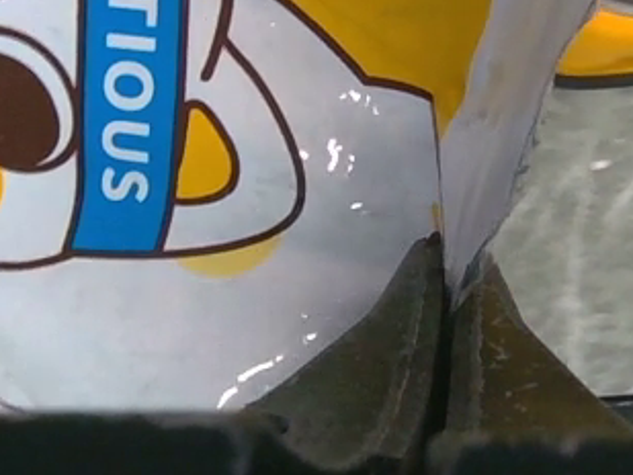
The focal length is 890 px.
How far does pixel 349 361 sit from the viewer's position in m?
0.10

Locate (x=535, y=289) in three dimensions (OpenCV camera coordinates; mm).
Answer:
(112, 27, 446)

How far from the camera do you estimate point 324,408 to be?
0.273 ft

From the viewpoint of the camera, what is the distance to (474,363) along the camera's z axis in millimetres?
93

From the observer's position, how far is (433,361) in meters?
0.10

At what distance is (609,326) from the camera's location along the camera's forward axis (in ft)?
1.53

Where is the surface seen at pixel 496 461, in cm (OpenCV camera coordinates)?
(0.7, 0.8, 3.4)

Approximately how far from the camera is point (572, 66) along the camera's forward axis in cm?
39.3

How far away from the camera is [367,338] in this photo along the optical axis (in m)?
0.10

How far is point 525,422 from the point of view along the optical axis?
7.8 cm

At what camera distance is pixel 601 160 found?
0.43 metres

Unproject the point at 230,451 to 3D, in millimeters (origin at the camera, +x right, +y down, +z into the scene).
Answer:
(-3, 9, 38)
